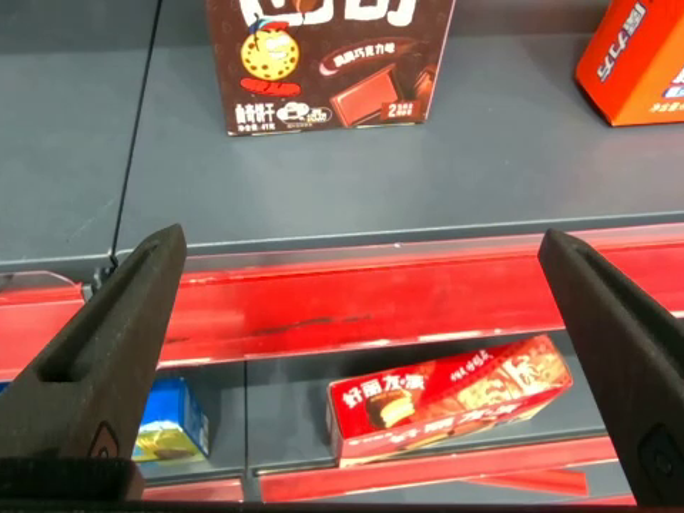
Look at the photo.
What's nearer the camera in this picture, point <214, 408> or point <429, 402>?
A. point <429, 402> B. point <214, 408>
A.

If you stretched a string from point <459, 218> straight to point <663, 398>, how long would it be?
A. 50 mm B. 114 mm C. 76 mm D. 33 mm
B.

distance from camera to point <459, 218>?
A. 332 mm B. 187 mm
B.

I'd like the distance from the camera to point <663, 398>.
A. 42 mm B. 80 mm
B.

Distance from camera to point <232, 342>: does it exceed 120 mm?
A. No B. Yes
B.

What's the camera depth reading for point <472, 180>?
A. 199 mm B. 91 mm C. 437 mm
A.

